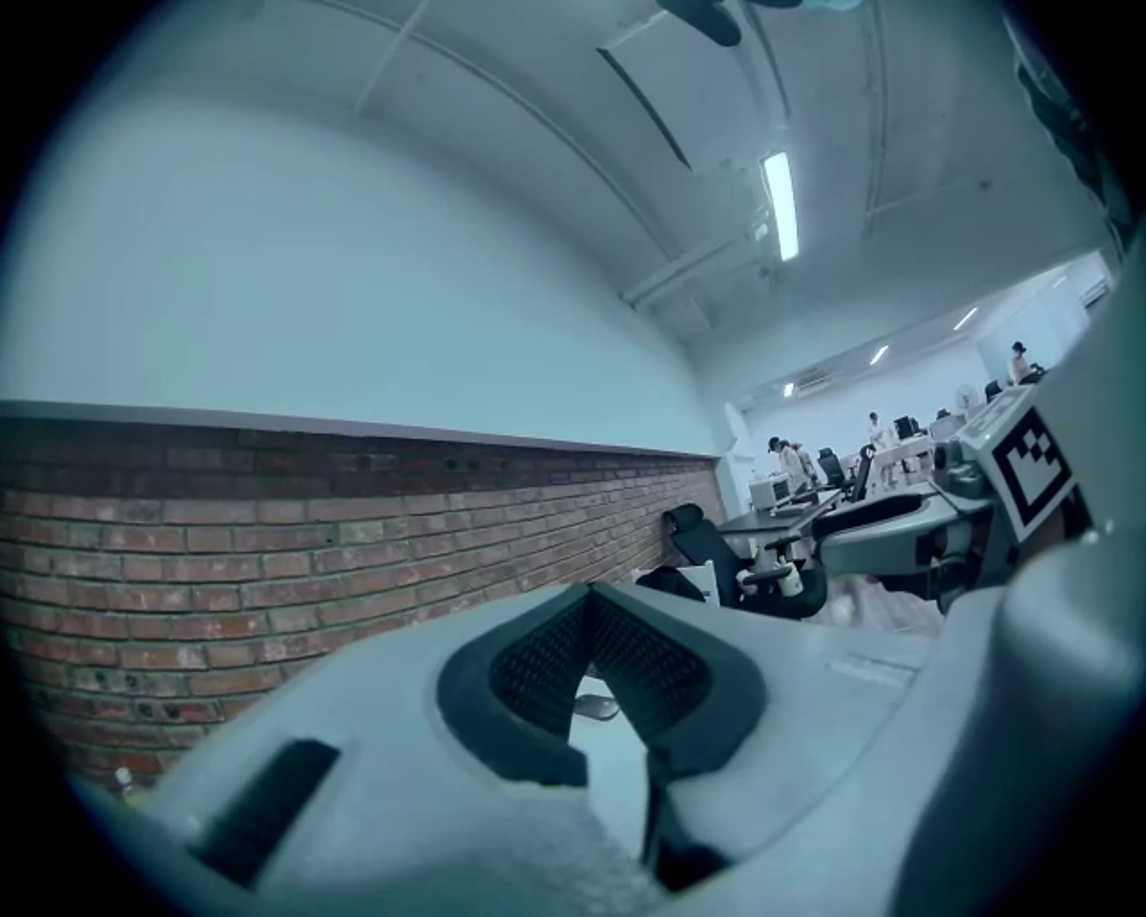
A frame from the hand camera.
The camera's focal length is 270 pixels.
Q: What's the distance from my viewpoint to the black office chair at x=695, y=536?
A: approx. 157.1 cm
